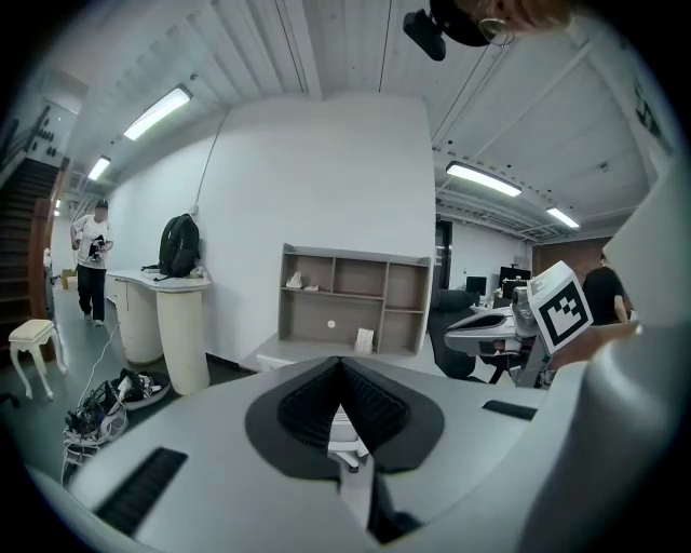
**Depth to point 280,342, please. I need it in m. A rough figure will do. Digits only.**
0.93

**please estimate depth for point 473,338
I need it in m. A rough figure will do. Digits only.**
0.17

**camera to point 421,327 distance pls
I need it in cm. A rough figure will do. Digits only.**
95

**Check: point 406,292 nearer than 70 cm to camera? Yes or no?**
No.

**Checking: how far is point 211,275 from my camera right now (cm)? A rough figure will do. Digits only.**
111

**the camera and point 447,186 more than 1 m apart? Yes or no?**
Yes.

